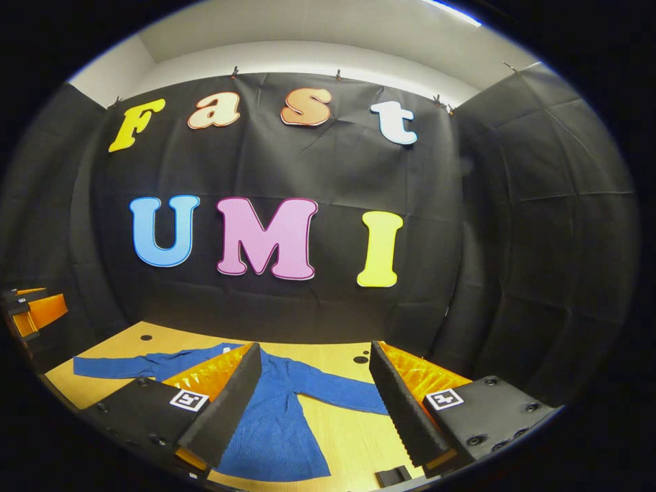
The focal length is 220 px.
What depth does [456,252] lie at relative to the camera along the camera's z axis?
0.890 meters

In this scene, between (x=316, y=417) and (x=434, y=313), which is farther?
(x=434, y=313)

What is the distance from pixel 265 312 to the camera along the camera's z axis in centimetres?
79.2

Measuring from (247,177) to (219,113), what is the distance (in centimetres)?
43.5

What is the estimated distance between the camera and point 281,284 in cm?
79.5

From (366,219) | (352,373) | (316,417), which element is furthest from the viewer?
(366,219)

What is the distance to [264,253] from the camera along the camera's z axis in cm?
77.1

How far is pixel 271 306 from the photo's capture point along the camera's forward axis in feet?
2.604

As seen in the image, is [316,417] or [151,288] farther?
[151,288]

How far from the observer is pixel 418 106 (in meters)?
0.898

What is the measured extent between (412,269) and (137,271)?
114.1 centimetres

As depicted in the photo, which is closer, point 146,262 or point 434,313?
point 146,262

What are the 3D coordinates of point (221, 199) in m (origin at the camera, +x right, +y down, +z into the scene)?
(-0.408, -0.209, 0.758)

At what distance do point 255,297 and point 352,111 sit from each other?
3.320 ft

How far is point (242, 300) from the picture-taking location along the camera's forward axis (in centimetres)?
77.8

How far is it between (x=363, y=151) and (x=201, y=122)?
74.7cm

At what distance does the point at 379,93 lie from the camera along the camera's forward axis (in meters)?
0.841

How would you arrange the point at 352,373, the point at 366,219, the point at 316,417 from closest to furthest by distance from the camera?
the point at 316,417
the point at 352,373
the point at 366,219

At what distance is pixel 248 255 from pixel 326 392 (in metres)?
0.584

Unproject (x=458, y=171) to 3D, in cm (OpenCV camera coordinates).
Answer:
(67.6, -43.4, 92.4)

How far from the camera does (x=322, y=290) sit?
815 mm

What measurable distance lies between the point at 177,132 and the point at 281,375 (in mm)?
1170

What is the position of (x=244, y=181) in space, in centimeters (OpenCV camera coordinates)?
(-31.5, -28.2, 75.7)
